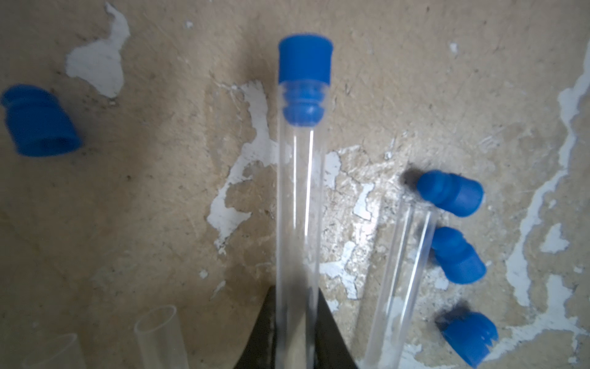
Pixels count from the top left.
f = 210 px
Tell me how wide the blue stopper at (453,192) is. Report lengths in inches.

approx. 0.6 inches

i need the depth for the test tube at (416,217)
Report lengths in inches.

approx. 3.9 inches

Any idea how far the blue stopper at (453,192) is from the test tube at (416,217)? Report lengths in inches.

approx. 0.8 inches

